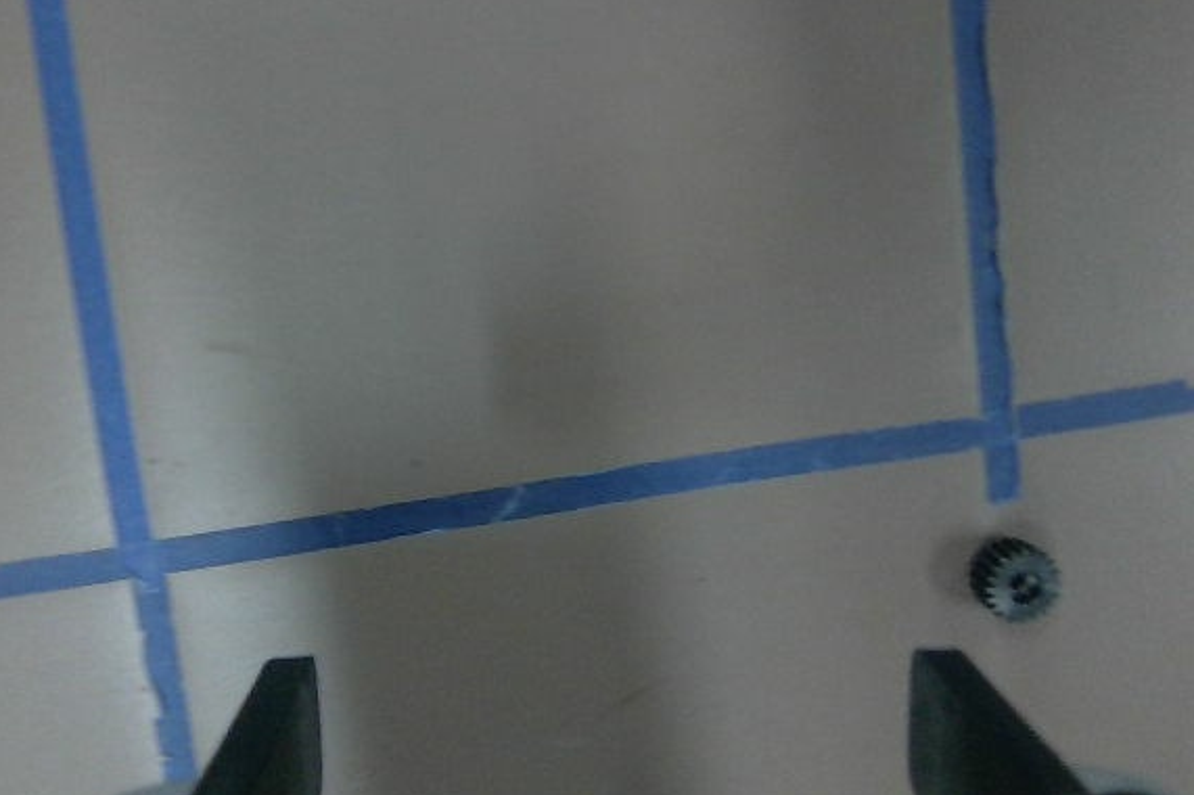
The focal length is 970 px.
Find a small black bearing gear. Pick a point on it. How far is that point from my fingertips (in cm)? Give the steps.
Where the fingertips would meet: at (607, 674), depth ≈ 16.0 cm
Small black bearing gear: at (1013, 574), depth ≈ 27.3 cm
Forward = object depth − fingertip depth = 27.3 − 16.0 = 11.3 cm
Right of the fingertips ≈ 12.3 cm
Down from the fingertips ≈ 1.2 cm
Distance = √(forward² + right² + down²) = √(11.3² + 12.3² + 1.2²) = 16.7 cm
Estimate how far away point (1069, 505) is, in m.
0.277
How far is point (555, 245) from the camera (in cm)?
26.6
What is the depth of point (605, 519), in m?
0.274
